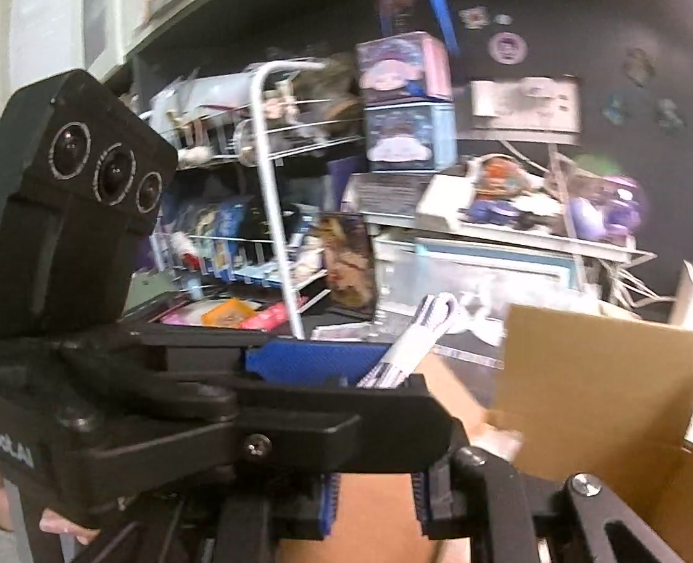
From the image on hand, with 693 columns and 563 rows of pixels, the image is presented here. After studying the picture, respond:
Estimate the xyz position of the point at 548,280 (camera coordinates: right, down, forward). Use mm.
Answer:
(213, -1, 359)

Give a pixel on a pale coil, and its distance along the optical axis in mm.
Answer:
(416,341), 133 mm

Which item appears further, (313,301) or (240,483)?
(313,301)

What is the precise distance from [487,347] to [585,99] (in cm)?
36.9

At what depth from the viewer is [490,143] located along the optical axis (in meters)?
0.513

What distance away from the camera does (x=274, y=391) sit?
7.0 cm

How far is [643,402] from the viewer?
15.4cm

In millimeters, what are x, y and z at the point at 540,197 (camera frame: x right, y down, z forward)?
(239, -107, 418)

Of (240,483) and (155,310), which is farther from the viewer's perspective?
(155,310)

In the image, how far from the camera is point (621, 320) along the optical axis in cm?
16.3

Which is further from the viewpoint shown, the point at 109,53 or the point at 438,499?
the point at 109,53

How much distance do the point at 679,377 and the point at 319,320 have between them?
1.571 ft

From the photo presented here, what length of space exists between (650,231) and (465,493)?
538mm

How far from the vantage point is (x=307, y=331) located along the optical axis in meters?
0.546

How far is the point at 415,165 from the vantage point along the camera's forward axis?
0.439 m

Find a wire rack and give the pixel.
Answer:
(265, 178)

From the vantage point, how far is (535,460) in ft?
0.662

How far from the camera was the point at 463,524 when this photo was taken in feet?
0.211

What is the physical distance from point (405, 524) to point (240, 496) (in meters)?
0.125
